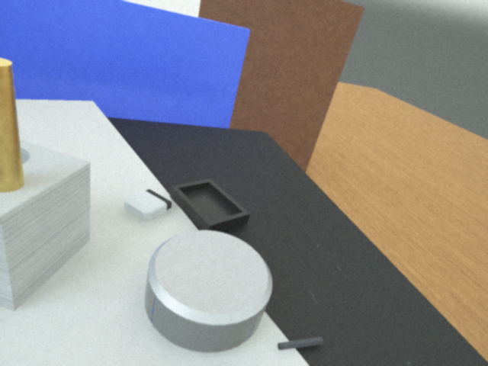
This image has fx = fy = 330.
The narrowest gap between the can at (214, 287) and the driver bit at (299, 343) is 1.6 centimetres.
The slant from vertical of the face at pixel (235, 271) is 90°.
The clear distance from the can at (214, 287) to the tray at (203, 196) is 3.1 centimetres.
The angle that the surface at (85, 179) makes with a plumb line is 0°.
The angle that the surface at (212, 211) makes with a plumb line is 90°.
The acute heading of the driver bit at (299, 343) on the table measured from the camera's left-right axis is 17°.
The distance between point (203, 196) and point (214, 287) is 15.6 centimetres.
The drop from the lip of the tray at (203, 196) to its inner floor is 0.8 centimetres.
